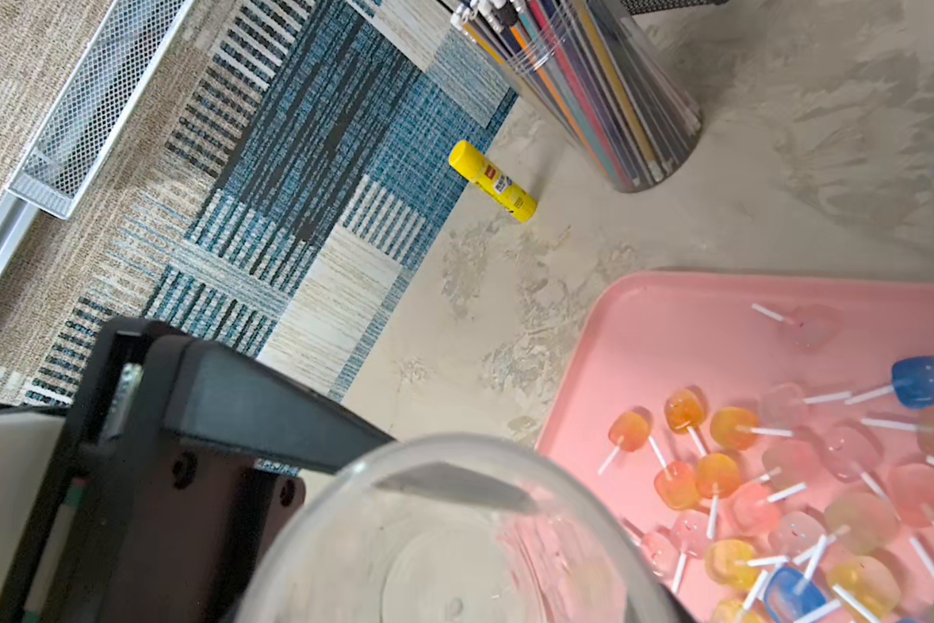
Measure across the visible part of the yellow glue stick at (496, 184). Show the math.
True span: about 10.0 cm
Edges: (453, 149), (532, 214)
Apparent span = sqrt((532 - 453)^2 + (214 - 149)^2) = 102 px
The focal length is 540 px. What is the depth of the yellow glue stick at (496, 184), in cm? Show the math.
Distance = focal length * true span / apparent span = 540 * 10.0 / 102 = 52.9 cm
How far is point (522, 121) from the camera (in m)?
0.64
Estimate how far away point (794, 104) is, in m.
0.35
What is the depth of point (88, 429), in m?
0.12
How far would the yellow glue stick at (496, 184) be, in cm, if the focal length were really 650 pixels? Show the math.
Distance = focal length * true span / apparent span = 650 * 10.0 / 102 = 63.7 cm
